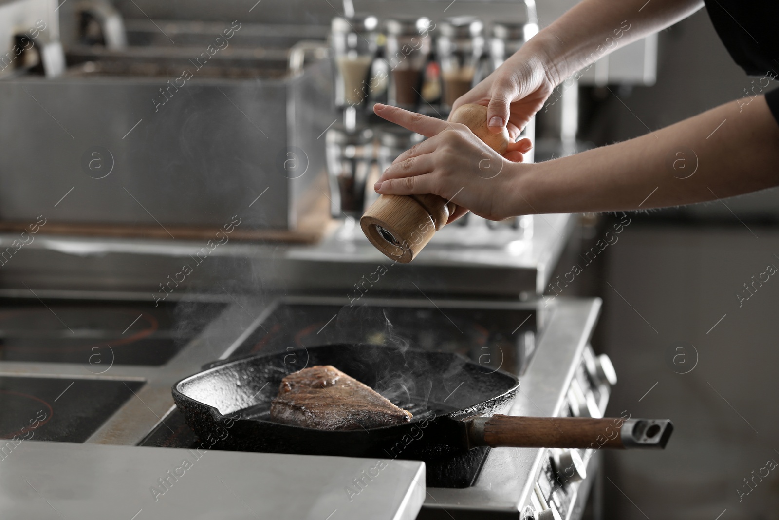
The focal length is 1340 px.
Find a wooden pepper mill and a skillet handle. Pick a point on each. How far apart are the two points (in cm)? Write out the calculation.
Wooden pepper mill: pixel (422, 211), depth: about 124.8 cm
Skillet handle: pixel (568, 433), depth: about 115.7 cm
Difference across the image: about 23.1 cm
Depth difference = 124.8 - 115.7 = 9.1 cm
Straight-line distance = sqrt(difference across the image^2 + depth difference^2) = sqrt(23.1^2 + 9.1^2) = 24.8 cm
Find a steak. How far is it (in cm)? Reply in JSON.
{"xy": [333, 402], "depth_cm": 125.5}
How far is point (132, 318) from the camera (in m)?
1.687
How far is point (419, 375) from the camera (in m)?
1.396
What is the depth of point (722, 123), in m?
1.082
